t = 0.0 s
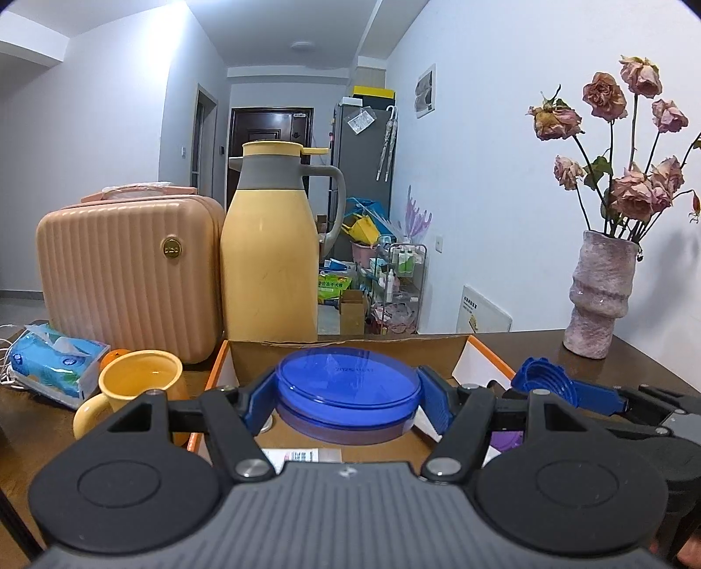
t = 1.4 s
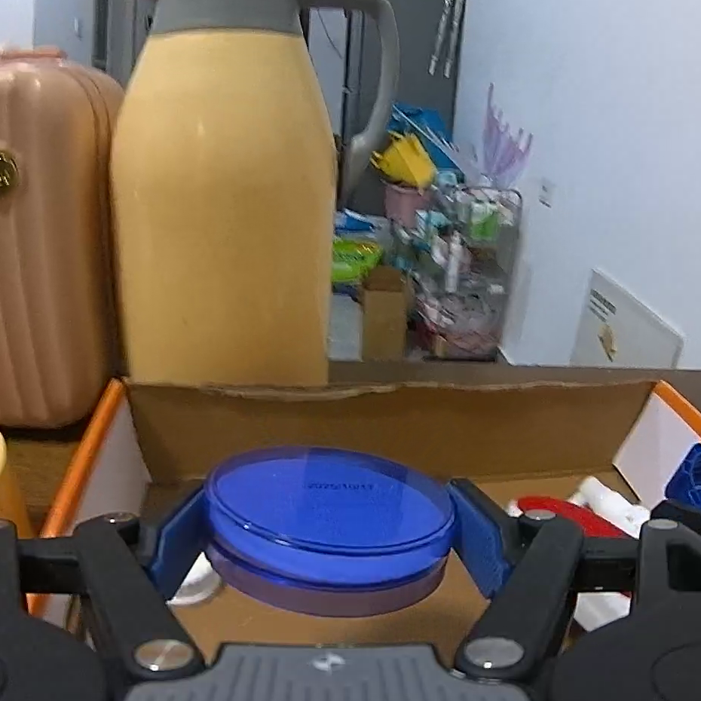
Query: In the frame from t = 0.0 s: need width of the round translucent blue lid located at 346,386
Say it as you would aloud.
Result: fifty-eight millimetres
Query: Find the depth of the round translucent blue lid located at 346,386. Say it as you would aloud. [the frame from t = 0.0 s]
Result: one hundred twenty-nine millimetres
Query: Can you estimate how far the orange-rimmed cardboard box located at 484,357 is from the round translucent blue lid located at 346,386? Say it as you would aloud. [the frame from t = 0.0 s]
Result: three hundred seventeen millimetres
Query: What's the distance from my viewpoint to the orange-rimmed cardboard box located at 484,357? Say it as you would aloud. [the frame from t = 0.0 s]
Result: three hundred eighty-nine millimetres
